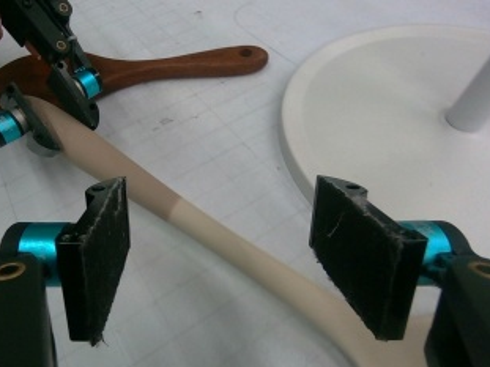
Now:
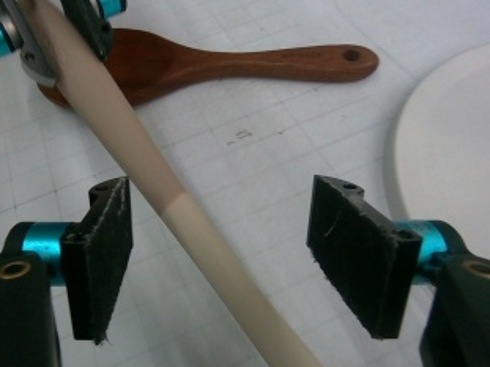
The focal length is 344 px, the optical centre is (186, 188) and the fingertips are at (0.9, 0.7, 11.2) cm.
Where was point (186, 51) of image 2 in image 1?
[112, 62]
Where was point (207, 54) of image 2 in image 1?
[130, 63]
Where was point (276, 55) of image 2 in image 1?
[187, 58]
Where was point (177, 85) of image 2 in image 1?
[108, 91]
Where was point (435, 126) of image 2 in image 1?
[312, 96]
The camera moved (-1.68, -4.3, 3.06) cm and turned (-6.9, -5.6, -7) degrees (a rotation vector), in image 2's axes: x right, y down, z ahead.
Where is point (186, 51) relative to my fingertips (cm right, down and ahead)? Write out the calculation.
Same point in image 1: (112, 62)
Lens distortion: small
With the camera's turn undone = (112, 62) rotated by (6.9, 5.6, 7) degrees = (162, 8)
Shift in y = 8 - 51 = -43 px
Pixels from centre = 8 - 188 = -180 px
Depth = (focal length * move down - pixels from centre * move ahead) / shift = (344 * (-4.3) - (-180) * 3.06) / (-43) = (-1479.2 - (-550.8)) / (-43) = -928.4 / (-43) = 21.6 cm
Right of the camera = (x - centre x) * depth / focal length = (186 - 186) * 21.6 / 344 = 0.0 cm
Down from the camera = (y - centre y) * depth / focal length = (51 - 188) * 21.6 / 344 = -8.6 cm
From the fingertips = (right, down, depth) - fingertips = (0.0, -8.6, 21.6) - (0.9, 0.7, 11.2) = (-0.9, -9.3, 10.4) cm
Is that point where the fingertips would close? no
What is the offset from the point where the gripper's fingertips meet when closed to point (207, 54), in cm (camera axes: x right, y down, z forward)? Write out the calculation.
Same point in image 1: (130, 63)
Lens distortion: small
With the camera's turn undone = (130, 63) rotated by (6.9, 5.6, 7) degrees = (181, 11)
Shift in y = 11 - 54 = -43 px
Pixels from centre = 11 - 188 = -177 px
Depth = (focal length * move down - pixels from centre * move ahead) / shift = (344 * (-4.3) - (-177) * 3.06) / (-43) = (-1479.2 - (-541.62)) / (-43) = -937.58 / (-43) = 21.8 cm
Right of the camera = (x - centre x) * depth / focal length = (207 - 186) * 21.8 / 344 = 1.3 cm
Down from the camera = (y - centre y) * depth / focal length = (54 - 188) * 21.8 / 344 = -8.5 cm
From the fingertips = (right, down, depth) - fingertips = (1.3, -8.5, 21.8) - (0.9, 0.7, 11.2) = (0.4, -9.2, 10.6) cm
Is that point where the fingertips would close? no
